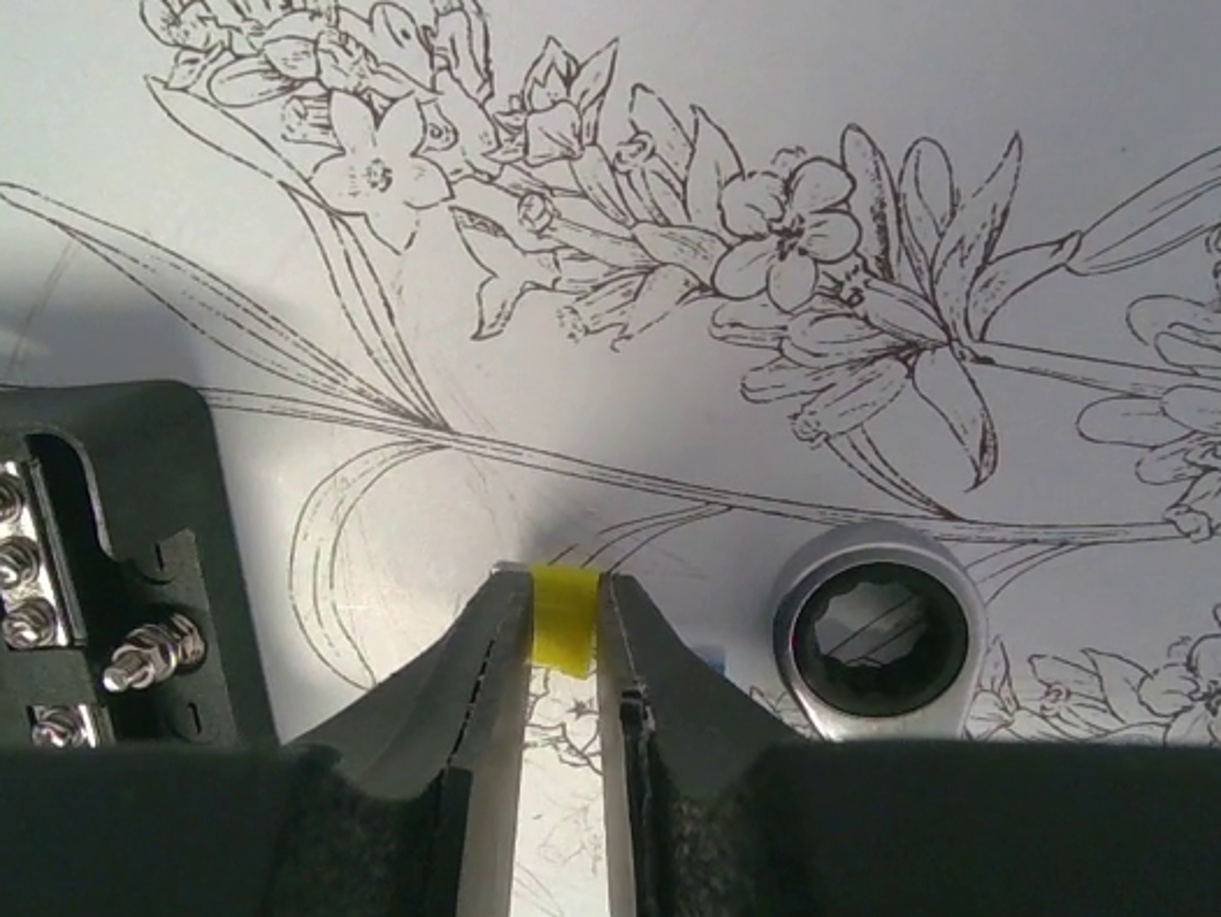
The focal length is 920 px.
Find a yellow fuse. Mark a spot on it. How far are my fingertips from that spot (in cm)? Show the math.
Where the fingertips would meet: pixel (541, 594), depth ≈ 14.9 cm
Yellow fuse: pixel (565, 593), depth ≈ 14.4 cm
Forward = object depth − fingertip depth = 14.4 − 14.9 = -0.5 cm
Right of the fingertips ≈ 0.4 cm
Down from the fingertips ≈ -0.1 cm
Distance = √(forward² + right² + down²) = √((-0.5)² + 0.4² + (-0.1)²) = 0.6 cm
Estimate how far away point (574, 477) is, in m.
0.148
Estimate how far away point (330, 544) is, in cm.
15.7
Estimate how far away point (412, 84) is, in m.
0.133
